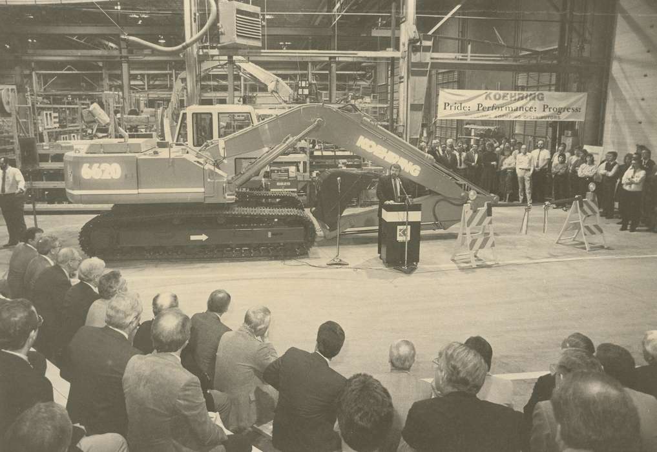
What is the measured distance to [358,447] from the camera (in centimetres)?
316

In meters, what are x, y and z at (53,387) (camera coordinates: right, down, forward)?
(-2.59, 1.52, 5.32)

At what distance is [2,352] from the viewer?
11.9ft

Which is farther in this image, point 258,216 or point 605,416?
point 258,216

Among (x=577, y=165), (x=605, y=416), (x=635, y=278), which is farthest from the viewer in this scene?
(x=577, y=165)

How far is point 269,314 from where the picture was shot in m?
4.66

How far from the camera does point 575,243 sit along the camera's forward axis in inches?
488

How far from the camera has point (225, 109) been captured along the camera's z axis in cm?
1246

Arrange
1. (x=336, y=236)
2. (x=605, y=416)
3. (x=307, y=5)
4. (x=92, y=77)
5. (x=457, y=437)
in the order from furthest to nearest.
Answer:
(x=92, y=77) > (x=307, y=5) > (x=336, y=236) > (x=457, y=437) > (x=605, y=416)

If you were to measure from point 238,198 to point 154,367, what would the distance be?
28.9ft

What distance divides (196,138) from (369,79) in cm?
1955

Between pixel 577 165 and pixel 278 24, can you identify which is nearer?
pixel 577 165

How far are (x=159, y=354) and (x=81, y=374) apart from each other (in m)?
0.68

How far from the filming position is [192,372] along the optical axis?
4703 mm

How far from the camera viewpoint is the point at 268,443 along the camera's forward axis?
14.9ft

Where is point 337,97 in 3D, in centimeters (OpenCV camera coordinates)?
(45, -645, 2833)

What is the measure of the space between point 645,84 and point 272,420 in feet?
55.7

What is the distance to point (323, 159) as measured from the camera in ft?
59.3

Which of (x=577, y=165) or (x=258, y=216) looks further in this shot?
(x=577, y=165)

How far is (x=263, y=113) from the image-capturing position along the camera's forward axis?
16.0m

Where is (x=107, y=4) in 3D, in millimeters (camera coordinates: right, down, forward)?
(-9450, -9464, 24094)

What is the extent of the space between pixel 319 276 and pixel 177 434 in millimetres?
6353

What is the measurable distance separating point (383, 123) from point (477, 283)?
1245cm
